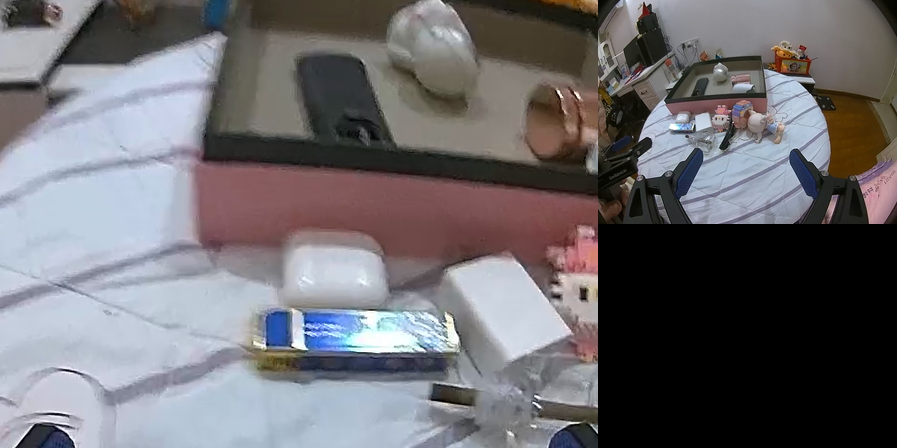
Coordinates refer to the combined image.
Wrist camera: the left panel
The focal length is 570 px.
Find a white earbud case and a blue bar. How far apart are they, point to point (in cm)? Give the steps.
White earbud case: pixel (332, 269), depth ≈ 23.2 cm
Blue bar: pixel (355, 340), depth ≈ 21.5 cm
Gap across the image ≈ 2.9 cm
Depth gap = 23.2 - 21.5 = 1.7 cm
Distance = √(gap across the image² + depth gap²) = √(2.9² + 1.7²) = 3.4 cm
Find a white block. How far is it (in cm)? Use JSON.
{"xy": [501, 310], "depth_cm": 22.4}
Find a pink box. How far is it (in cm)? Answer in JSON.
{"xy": [414, 213], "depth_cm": 24.4}
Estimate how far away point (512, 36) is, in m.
0.406
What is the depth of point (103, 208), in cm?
26.1
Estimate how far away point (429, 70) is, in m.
0.339
